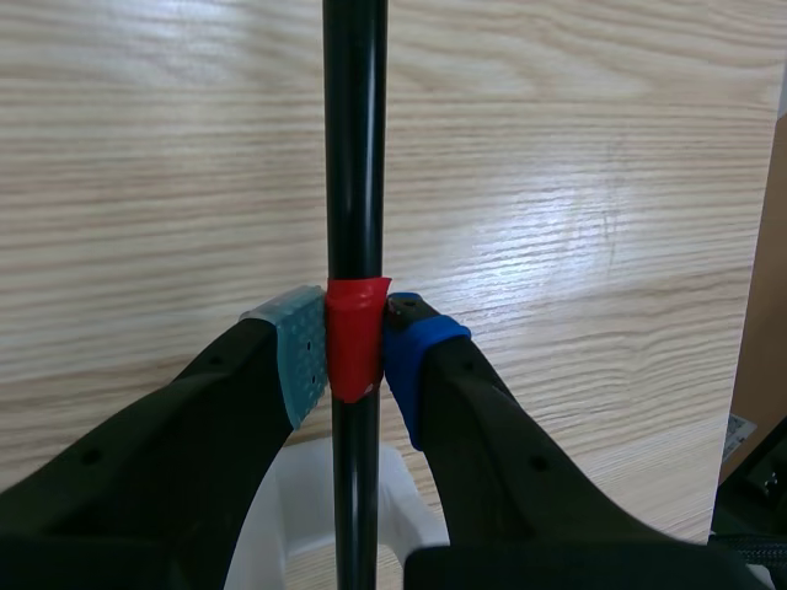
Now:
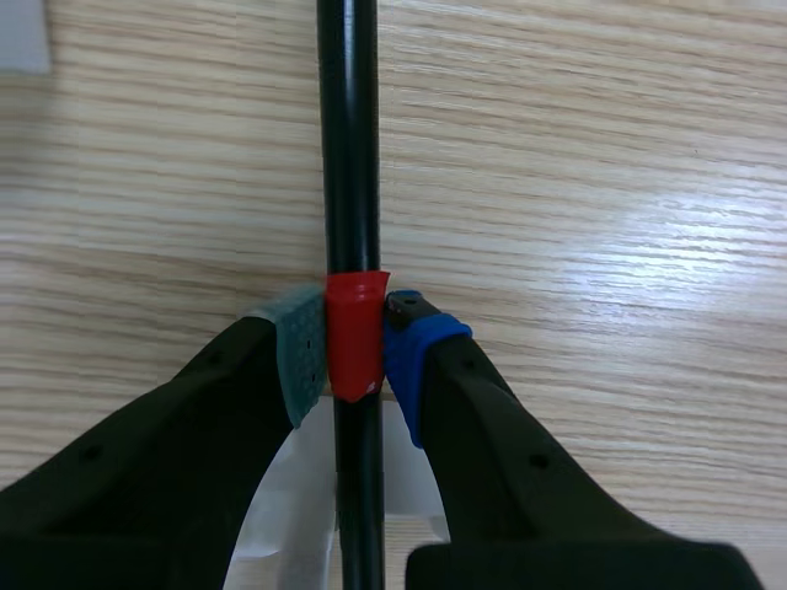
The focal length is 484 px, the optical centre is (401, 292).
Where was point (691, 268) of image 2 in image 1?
[498, 272]
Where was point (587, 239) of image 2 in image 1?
[417, 270]
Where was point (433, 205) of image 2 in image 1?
[292, 274]
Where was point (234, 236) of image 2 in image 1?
[125, 341]
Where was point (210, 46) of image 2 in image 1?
[70, 189]
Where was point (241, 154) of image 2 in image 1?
[117, 270]
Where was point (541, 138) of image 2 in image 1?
hidden
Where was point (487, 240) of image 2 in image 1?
hidden
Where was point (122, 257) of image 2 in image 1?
[16, 389]
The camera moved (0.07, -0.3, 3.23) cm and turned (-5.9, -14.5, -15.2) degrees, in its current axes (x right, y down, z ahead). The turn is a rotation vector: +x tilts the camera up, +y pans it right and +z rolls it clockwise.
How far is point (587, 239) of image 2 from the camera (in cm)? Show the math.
In image 1: (417, 270)
Lens distortion: small
Corrected for the turn = (417, 270) rotated by (5.9, 14.5, 15.2) degrees = (555, 240)
Shift in x = 555 − 587 = -32 px
Pixels from centre = 555 − 401 = 154 px
Depth = (focal length × move right − pixels from centre × move ahead) ÷ shift = (484 × 0.07 − 154 × 3.23) ÷ (-32) = (33.88 − 497.42) ÷ (-32) = -463.54 ÷ (-32) = 14.5 cm
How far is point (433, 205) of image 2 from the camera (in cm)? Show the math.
In image 1: (292, 274)
Lens distortion: small
Corrected for the turn = (292, 274) rotated by (5.9, 14.5, 15.2) degrees = (429, 213)
Shift in y = 213 − 205 = 8 px, too small to triangulate
Estimated depth ≈ 13.1 cm
